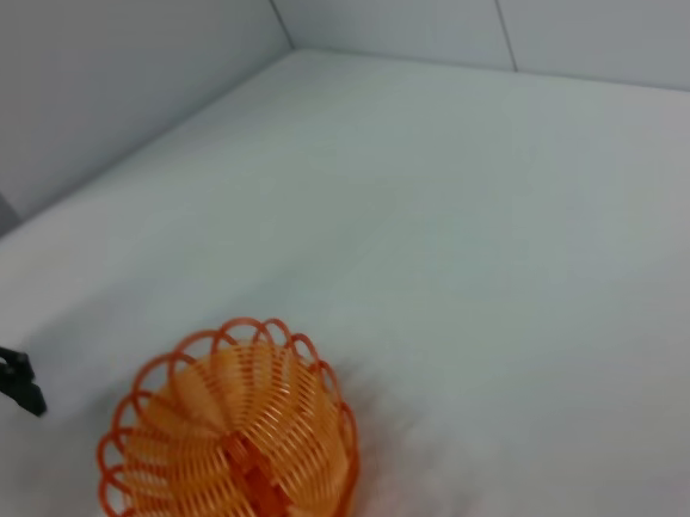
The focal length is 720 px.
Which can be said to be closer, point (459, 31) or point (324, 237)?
point (324, 237)

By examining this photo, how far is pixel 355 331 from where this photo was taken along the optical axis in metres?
0.43

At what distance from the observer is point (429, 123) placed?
610 millimetres

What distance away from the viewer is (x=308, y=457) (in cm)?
35.2

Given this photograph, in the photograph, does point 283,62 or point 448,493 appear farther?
point 283,62

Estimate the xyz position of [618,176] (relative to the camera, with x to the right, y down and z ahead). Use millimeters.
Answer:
(169, -51, 450)

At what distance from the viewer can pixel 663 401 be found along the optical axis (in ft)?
1.03

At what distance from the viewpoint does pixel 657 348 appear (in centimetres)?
33.8

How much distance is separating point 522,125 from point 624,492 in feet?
1.05

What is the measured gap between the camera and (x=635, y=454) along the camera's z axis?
0.986 ft

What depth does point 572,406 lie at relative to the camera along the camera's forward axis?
0.33 m

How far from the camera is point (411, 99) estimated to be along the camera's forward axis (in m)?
0.66

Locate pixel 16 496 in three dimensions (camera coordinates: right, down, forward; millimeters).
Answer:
(-198, 143, 439)

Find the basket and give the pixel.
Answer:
[233,457]

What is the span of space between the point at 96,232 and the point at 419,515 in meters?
0.50

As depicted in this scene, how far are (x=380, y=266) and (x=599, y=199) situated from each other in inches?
5.57

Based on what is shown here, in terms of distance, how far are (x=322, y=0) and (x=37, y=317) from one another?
446 millimetres

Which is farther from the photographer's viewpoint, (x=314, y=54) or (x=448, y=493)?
(x=314, y=54)
